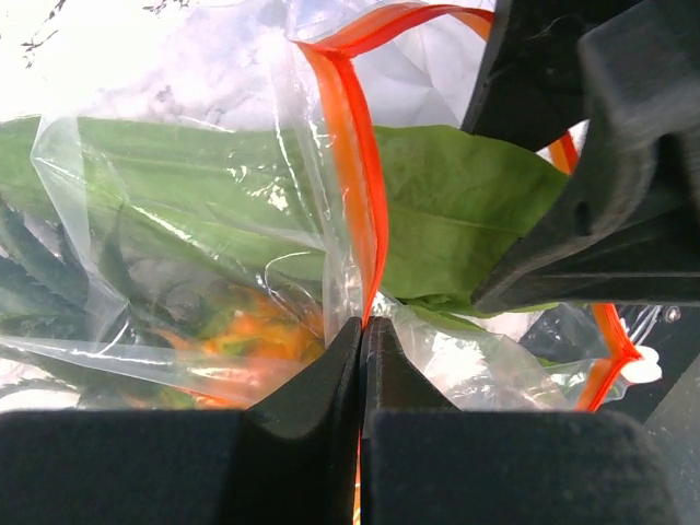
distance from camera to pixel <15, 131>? about 203 mm
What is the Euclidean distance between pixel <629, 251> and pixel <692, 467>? about 324 mm
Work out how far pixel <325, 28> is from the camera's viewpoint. about 224 mm
